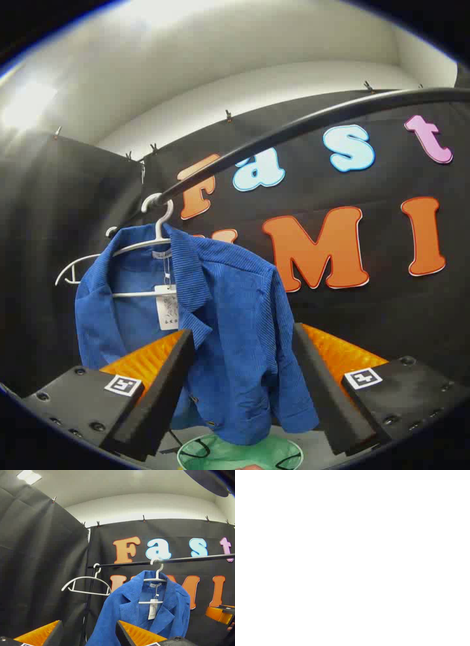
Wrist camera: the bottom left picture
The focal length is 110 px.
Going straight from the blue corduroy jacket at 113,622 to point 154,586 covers nine inches.
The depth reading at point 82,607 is thirty-eight inches.
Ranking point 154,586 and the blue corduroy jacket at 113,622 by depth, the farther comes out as point 154,586.
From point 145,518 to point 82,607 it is fifty inches.
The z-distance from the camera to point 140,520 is forty-six inches.
